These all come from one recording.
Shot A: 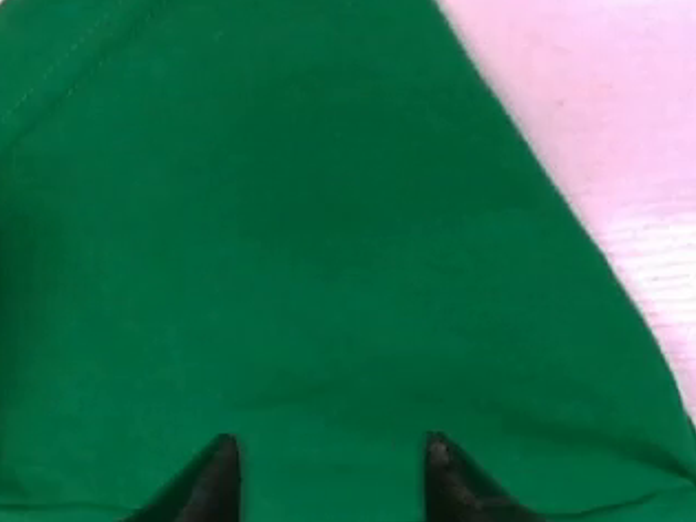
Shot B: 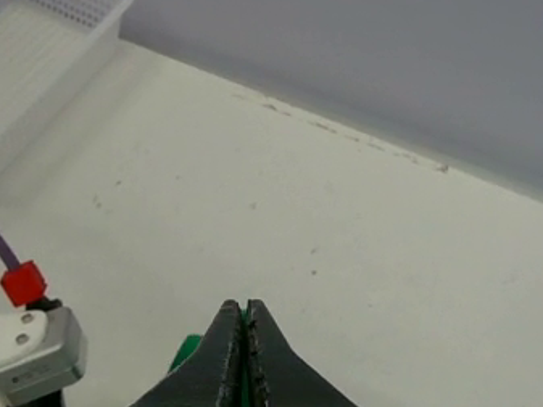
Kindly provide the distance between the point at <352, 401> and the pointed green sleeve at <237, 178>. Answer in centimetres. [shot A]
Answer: 6.2
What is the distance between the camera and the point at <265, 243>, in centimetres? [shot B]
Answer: 72.3
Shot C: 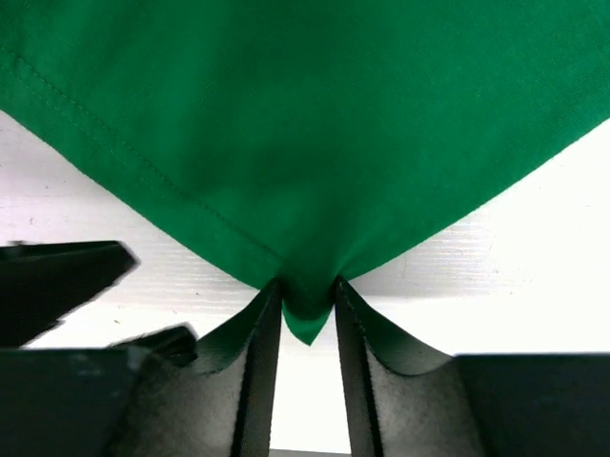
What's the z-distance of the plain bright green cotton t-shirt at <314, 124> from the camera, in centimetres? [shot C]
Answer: 11.1
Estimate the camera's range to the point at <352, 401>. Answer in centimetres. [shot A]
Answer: 21.4
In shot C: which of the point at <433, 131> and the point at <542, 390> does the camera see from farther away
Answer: point at <433, 131>
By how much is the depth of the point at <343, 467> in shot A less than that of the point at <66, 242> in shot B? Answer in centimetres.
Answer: 49.0
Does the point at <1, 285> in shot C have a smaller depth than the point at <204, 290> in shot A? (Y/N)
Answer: Y.
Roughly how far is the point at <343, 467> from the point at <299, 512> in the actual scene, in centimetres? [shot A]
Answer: 1.9
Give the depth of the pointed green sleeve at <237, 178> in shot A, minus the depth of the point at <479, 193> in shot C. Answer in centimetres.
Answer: 7.9
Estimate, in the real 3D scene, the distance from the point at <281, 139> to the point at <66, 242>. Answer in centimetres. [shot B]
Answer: 28.8
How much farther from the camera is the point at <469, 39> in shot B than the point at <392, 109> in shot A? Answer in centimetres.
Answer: 47.6
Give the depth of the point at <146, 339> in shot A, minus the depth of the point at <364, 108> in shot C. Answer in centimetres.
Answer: 10.8
